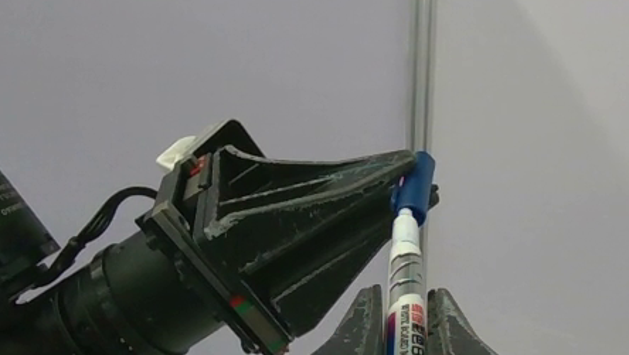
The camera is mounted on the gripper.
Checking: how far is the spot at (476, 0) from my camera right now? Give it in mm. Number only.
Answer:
908
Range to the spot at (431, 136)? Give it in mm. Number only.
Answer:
980
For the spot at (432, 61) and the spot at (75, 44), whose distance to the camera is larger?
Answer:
spot at (432, 61)
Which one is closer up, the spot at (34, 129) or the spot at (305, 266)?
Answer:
spot at (305, 266)
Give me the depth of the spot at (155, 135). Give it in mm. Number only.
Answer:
806
